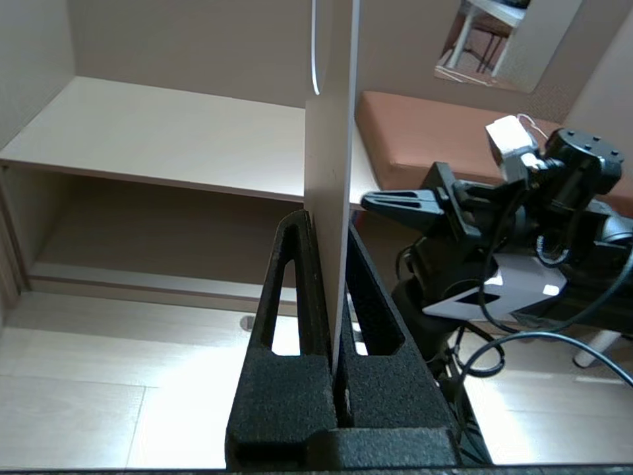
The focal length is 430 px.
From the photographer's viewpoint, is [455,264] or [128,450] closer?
[455,264]

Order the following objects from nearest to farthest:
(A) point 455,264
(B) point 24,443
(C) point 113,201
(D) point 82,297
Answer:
(A) point 455,264, (B) point 24,443, (D) point 82,297, (C) point 113,201

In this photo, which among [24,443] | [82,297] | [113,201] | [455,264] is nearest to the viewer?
[455,264]

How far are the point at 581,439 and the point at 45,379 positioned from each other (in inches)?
51.92

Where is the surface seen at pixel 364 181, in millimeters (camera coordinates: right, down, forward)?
(114, -137, 1072)

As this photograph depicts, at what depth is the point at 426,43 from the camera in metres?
1.283

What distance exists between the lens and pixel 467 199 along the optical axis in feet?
1.318

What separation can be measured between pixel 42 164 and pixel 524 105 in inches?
54.72

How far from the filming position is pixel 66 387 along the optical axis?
0.898 meters

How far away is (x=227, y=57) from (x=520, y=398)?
1.239 m

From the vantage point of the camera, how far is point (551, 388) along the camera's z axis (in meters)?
1.259

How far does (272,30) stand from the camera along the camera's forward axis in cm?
119.6

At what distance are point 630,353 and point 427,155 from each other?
0.994 m

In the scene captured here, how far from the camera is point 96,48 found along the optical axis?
1.150 metres

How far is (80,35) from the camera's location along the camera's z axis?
1.121 metres

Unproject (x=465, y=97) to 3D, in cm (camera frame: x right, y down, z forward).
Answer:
(46.4, -43.9, 141.3)

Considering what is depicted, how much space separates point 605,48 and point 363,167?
2.745ft

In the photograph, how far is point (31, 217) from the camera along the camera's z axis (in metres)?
0.994

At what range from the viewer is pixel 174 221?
130.0 centimetres

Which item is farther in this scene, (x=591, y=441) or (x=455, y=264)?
(x=591, y=441)

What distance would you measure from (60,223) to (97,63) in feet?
1.539

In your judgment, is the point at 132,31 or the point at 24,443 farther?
the point at 132,31

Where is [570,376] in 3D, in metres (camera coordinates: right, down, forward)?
(0.738, 0.407, 1.321)
